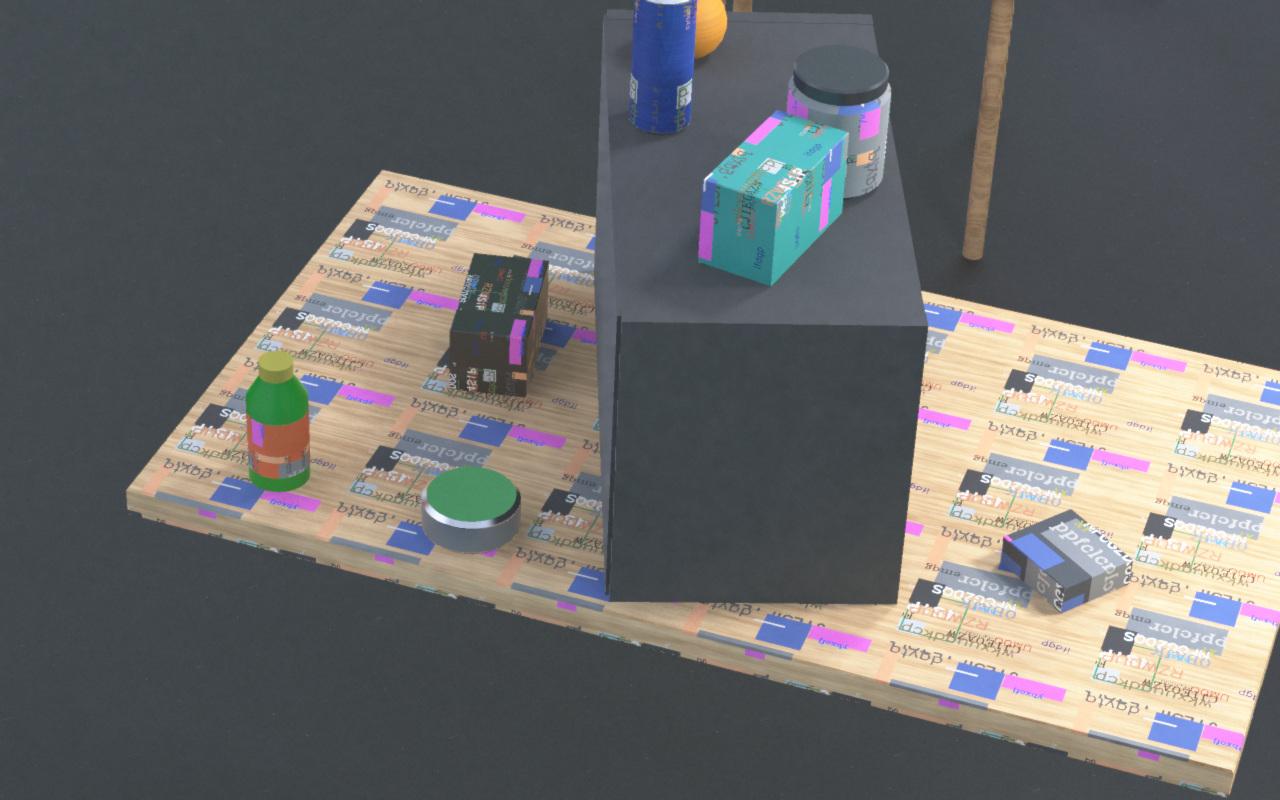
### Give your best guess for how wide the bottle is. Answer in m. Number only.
0.05

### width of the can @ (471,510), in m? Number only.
0.08

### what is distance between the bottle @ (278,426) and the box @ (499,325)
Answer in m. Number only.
0.25

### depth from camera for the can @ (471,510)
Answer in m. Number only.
2.71

